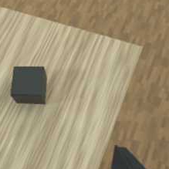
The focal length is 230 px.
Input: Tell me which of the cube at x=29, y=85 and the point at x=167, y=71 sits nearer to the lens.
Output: The cube at x=29, y=85, by the look of it.
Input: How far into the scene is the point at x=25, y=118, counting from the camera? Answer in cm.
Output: About 22.0 cm.
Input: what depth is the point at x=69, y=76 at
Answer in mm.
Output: Its depth is about 238 mm.
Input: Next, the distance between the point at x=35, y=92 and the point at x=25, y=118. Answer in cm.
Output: I get 3.7 cm.
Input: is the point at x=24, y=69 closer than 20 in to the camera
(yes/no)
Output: Yes.
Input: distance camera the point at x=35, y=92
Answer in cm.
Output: Close to 20.0 cm.
